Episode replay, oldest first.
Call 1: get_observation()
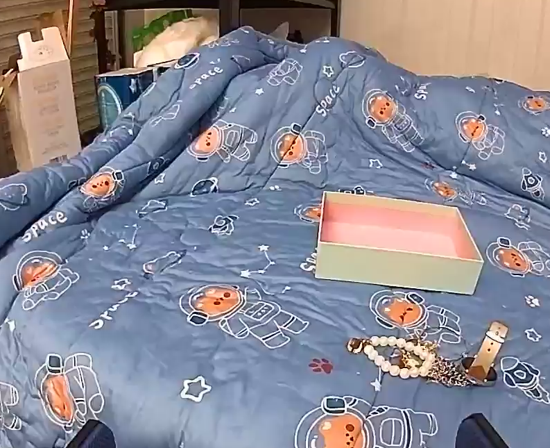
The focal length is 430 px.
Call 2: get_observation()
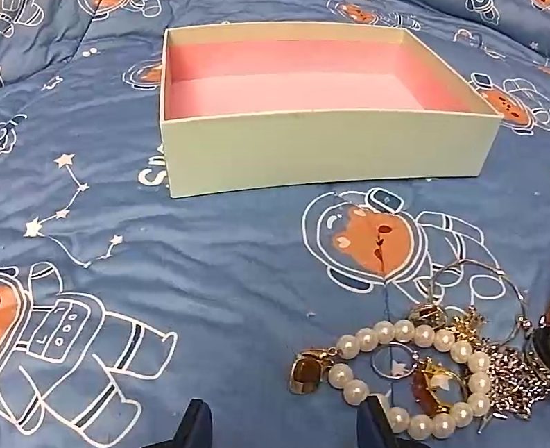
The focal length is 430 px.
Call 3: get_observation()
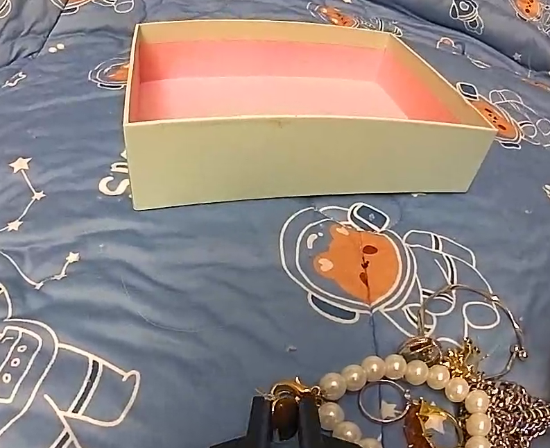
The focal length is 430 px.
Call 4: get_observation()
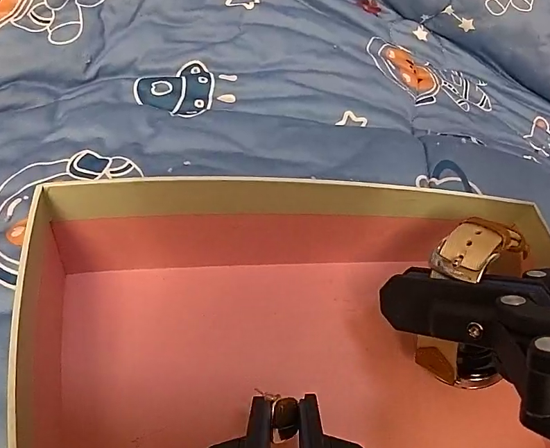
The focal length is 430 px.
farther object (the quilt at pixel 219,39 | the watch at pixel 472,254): the quilt
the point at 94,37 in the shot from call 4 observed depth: 22.1 cm
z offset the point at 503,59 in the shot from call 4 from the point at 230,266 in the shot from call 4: 16.3 cm
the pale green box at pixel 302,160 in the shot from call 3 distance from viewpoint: 20.5 cm
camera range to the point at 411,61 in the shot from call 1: 154.1 cm
